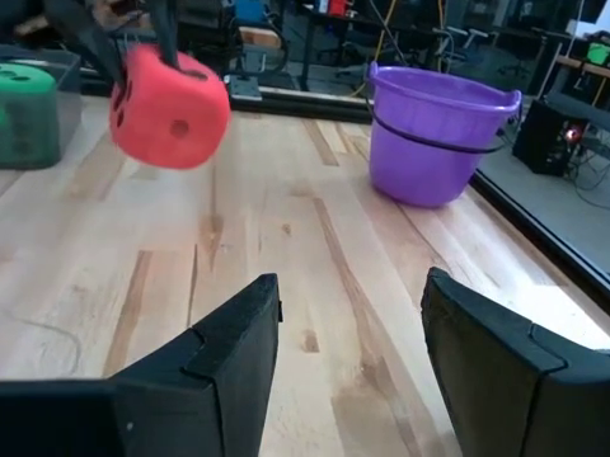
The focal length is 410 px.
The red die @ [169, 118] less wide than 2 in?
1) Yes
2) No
2
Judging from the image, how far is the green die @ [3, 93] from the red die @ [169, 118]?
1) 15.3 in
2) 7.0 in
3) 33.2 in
2
